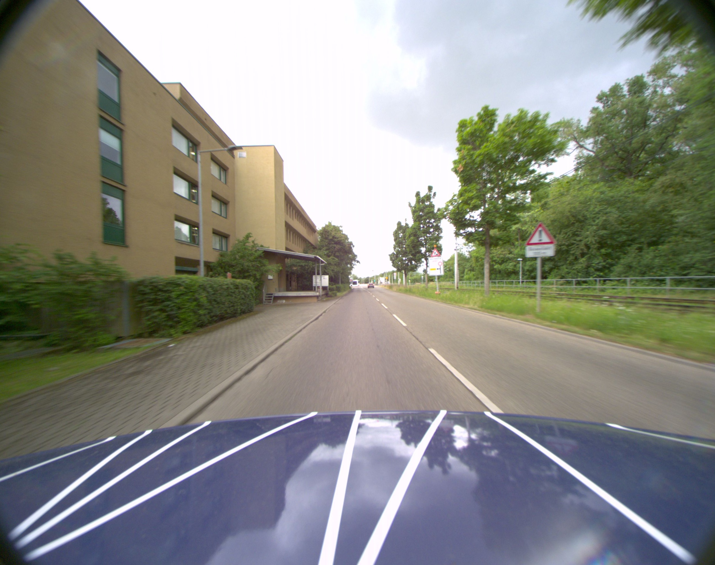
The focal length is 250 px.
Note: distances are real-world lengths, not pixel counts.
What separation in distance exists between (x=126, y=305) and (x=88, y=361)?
1950mm

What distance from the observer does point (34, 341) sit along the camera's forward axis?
6.74 m

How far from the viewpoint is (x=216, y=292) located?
9.42 meters

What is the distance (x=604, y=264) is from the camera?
2208 cm

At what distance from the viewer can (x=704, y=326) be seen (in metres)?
5.77

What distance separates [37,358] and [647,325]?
14.1 metres

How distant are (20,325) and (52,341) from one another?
6.89 ft

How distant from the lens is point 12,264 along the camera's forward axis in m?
7.42

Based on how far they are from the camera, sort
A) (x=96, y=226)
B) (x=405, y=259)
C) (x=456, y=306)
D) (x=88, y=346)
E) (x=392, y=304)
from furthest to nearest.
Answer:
(x=405, y=259) > (x=392, y=304) > (x=456, y=306) > (x=96, y=226) > (x=88, y=346)

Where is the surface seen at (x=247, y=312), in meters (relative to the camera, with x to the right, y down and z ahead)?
(-5.95, 1.46, 13.36)

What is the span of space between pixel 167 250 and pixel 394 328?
530 inches

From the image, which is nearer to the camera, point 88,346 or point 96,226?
point 88,346

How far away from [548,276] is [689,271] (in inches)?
658

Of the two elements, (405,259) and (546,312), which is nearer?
(546,312)

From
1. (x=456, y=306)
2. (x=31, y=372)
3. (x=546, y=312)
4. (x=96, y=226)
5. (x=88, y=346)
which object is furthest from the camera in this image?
(x=456, y=306)

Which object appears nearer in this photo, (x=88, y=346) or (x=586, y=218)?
(x=88, y=346)

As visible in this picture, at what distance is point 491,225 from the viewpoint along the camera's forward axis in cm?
1287

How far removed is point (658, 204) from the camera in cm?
2345

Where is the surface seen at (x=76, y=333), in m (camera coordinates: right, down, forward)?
(-8.35, 1.44, 7.42)

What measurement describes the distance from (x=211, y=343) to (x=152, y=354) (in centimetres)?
137

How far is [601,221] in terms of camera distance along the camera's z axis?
877 inches

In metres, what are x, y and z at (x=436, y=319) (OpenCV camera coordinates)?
(3.27, 1.42, 10.58)

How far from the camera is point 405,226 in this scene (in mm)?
38146
